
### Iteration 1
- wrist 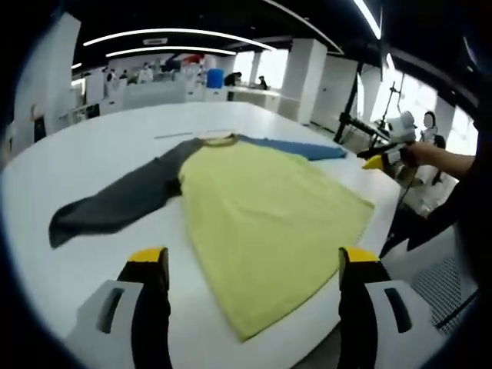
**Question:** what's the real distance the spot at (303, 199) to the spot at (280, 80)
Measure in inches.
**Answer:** 208.3 in

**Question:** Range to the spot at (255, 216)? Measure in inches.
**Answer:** 9.6 in

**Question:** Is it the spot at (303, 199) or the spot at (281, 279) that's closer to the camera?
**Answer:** the spot at (281, 279)

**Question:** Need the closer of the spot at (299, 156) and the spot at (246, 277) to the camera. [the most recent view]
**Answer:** the spot at (246, 277)


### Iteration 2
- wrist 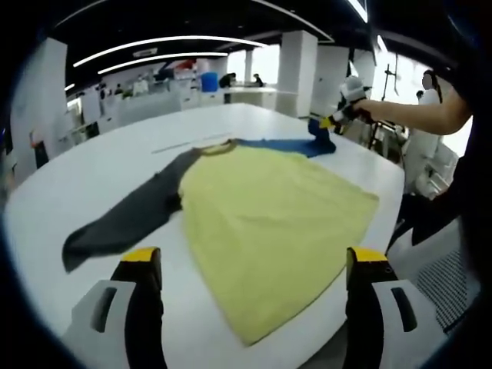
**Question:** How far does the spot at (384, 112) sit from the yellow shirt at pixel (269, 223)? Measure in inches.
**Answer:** 15.1 in

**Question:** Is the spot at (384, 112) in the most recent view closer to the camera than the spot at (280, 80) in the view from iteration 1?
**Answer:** yep

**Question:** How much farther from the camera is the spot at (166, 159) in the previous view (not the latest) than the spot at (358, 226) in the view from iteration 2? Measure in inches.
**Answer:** 3.2 in

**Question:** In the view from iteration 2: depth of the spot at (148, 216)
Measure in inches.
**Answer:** 9.1 in

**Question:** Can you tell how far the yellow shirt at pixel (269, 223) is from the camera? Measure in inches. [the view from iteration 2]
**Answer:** 9.7 in

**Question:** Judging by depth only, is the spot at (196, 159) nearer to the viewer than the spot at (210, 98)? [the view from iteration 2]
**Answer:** yep

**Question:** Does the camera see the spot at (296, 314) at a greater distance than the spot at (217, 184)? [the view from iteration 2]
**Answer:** nope

